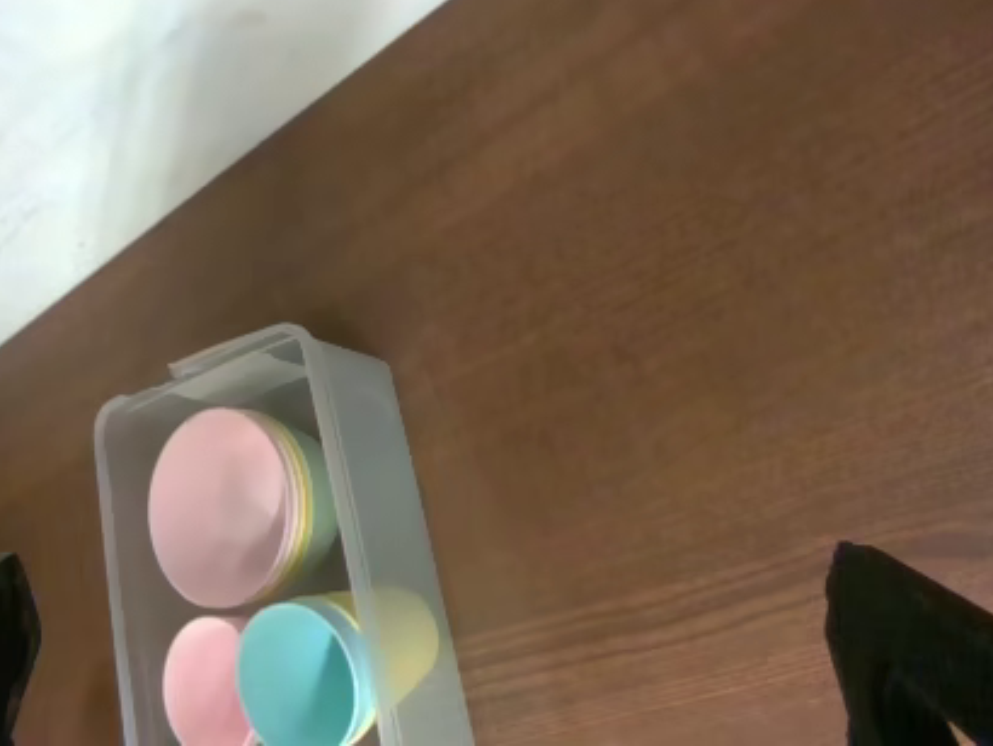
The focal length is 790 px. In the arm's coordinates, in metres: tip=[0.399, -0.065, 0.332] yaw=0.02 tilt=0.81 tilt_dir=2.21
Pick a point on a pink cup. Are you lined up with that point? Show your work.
Pink cup: at (190, 698)
Going straight down, the gripper lands at: (783, 503)
Gap right in the image ≈ -0.310 m
Gap up in the image ≈ -0.116 m
Image right, in the arm's axes = (cos(yaw), sin(yaw)) = (cos(0.02), sin(0.02)) = (1.000, 0.020)
Image up, in the arm's axes = (-sin(yaw), cos(yaw)) = (-0.020, 1.000)
Move = gap right · image right + gap up · image up = -0.310 · (1.000, 0.020) + (-0.116) · (-0.020, 1.000) = (-0.308, -0.122) m
New position = tip + move = (0.399, -0.065) + (-0.308, -0.122) = (0.091, -0.187) m
Distance to move = √((-0.308)² + (-0.122)²) = 0.331 m
Lined up (within 0.02 m)? 0.331 ≥ 0.02, so no
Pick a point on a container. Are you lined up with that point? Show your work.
Container: at (277, 371)
Going straight down, the gripper lands at: (783, 503)
Gap right in the image ≈ -0.279 m
Gap up in the image ≈ 0.075 m
Image right, in the arm's axes = (cos(yaw), sin(yaw)) = (cos(0.02), sin(0.02)) = (1.000, 0.020)
Image up, in the arm's axes = (-sin(yaw), cos(yaw)) = (-0.020, 1.000)
Move = gap right · image right + gap up · image up = -0.279 · (1.000, 0.020) + 0.075 · (-0.020, 1.000) = (-0.281, 0.069) m
New position = tip + move = (0.399, -0.065) + (-0.281, 0.069) = (0.118, 0.004) m
Distance to move = √((-0.281)² + 0.069²) = 0.289 m
Lined up (within 0.02 m)? 0.289 ≥ 0.02, so no
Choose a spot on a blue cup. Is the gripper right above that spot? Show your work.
Blue cup: at (303, 662)
Going straight down, the gripper lands at: (783, 503)
Gap right in the image ≈ -0.217 m
Gap up in the image ≈ -0.082 m
Image right, in the arm's axes = (cos(yaw), sin(yaw)) = (cos(0.02), sin(0.02)) = (1.000, 0.020)
Image up, in the arm's axes = (-sin(yaw), cos(yaw)) = (-0.020, 1.000)
Move = gap right · image right + gap up · image up = -0.217 · (1.000, 0.020) + (-0.082) · (-0.020, 1.000) = (-0.215, -0.086) m
New position = tip + move = (0.399, -0.065) + (-0.215, -0.086) = (0.184, -0.151) m
Distance to move = √((-0.215)² + (-0.086)²) = 0.232 m
Lined up (within 0.02 m)? 0.232 ≥ 0.02, so no
